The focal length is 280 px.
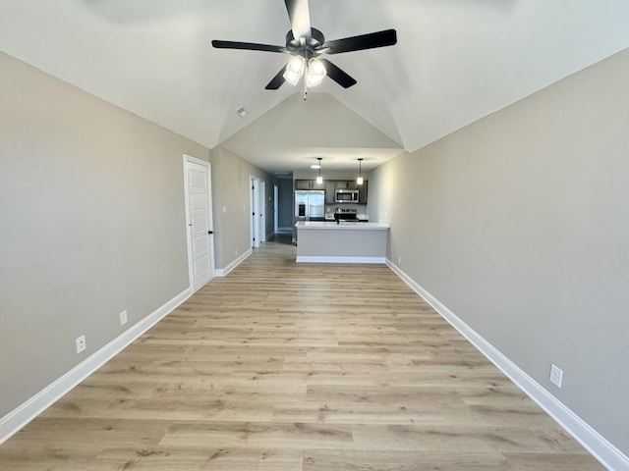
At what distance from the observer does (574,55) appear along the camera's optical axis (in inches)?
64.6

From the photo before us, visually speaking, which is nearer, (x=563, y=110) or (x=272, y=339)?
(x=563, y=110)

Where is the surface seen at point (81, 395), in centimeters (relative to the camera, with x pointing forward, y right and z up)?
(202, -169, -116)

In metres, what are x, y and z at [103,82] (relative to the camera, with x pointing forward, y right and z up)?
(2.25, -1.70, 1.23)

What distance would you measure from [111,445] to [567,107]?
3.45 m

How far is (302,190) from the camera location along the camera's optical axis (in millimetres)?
8297

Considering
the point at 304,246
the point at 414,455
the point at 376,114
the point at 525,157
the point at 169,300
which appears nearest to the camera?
the point at 414,455

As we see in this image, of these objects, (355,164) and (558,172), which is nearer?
(558,172)

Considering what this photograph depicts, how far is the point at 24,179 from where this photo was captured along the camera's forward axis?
5.73 ft

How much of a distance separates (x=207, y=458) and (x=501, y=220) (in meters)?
2.72

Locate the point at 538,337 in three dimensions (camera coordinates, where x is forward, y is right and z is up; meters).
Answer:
(1.99, 1.60, -0.73)

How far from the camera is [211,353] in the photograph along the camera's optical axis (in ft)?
8.43

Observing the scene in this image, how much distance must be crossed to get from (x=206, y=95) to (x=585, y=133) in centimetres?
350

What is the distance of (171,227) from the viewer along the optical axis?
3.56 meters

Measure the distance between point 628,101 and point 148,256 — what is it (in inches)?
155

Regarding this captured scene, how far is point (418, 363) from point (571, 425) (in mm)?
990

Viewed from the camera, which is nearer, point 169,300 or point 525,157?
point 525,157

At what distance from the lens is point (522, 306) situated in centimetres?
215

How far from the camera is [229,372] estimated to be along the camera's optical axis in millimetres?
2299

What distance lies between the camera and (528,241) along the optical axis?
6.84 feet

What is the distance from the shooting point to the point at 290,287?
4508 millimetres

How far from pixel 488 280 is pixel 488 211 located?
63 centimetres

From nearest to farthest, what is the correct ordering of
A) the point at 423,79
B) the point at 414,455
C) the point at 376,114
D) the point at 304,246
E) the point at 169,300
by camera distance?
the point at 414,455, the point at 423,79, the point at 169,300, the point at 376,114, the point at 304,246
